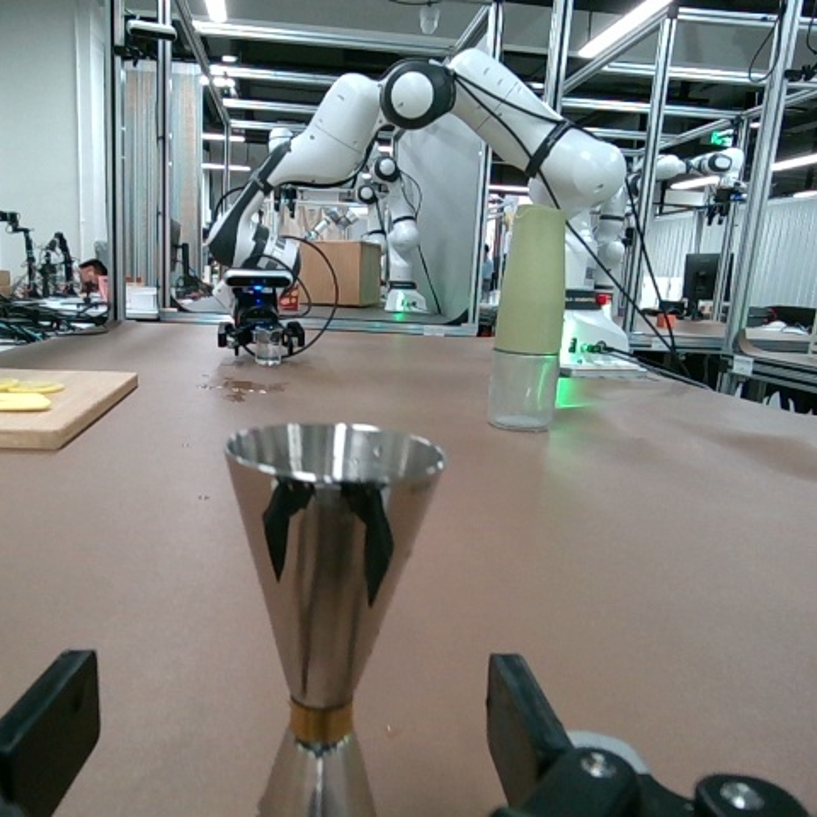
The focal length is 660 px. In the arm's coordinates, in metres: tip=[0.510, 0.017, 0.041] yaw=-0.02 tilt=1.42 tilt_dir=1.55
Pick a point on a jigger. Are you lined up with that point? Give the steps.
Jigger: pixel (332, 564)
Spot straight below the gripper: (295, 731)
Error right in the picture ~ 0.008 m
Error up in the picture ~ -0.024 m (measured parallel to the ground, though from here the point appears above the landing spot)
Picture right, in the arm's axes = (cos(yaw), sin(yaw)) = (cos(-0.02), sin(-0.02)) = (1.000, -0.020)
Picture up, in the arm's axes = (-sin(yaw), cos(yaw)) = (0.020, 1.000)
Move = error right * picture right + error up * picture up = 0.008 * (1.000, -0.020) + (-0.024) * (0.020, 1.000) = (0.008, -0.024) m
Target = tip + move = (0.510, 0.017) + (0.008, -0.024) = (0.518, -0.007) m
Length of the move = sqrt(0.008**2 + (-0.024)**2) = 0.025 m
Lined up (within 0.02 m)? 0.025 >= 0.02, so no
